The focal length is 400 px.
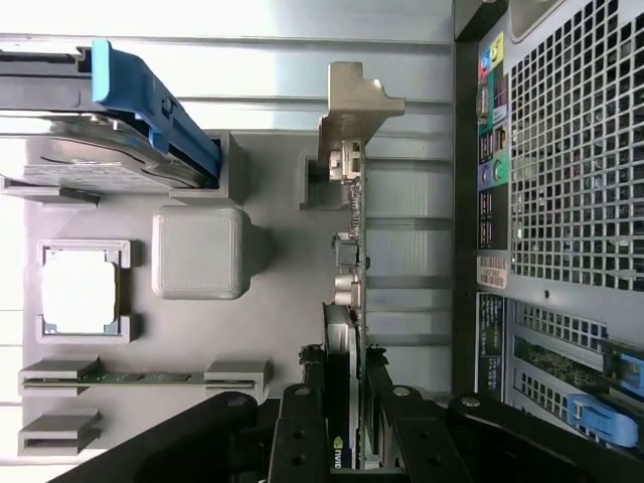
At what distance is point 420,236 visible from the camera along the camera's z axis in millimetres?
269

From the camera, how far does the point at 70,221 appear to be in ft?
0.830

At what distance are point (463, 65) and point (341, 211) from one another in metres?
0.122

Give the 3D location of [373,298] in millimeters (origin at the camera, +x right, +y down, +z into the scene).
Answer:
(36, 35, 269)

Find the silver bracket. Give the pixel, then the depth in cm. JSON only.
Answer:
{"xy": [357, 100], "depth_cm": 11.7}

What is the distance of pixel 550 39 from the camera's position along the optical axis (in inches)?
7.01

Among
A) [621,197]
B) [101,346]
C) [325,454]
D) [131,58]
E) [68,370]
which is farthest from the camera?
[101,346]

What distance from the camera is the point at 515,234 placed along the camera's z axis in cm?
21.0

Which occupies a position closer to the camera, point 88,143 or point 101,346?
point 88,143

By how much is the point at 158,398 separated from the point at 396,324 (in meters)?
0.165

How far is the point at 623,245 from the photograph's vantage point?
0.451 feet

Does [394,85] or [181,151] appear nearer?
[181,151]

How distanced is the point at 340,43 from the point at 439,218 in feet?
0.448

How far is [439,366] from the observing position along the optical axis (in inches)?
10.60

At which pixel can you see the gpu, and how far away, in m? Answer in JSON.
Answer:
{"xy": [347, 252], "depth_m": 0.150}

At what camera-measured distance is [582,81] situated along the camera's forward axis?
158 millimetres

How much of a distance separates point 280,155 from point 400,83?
0.096m

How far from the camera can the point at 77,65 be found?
109 millimetres

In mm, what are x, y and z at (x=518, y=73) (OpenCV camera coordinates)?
(103, -90, 204)
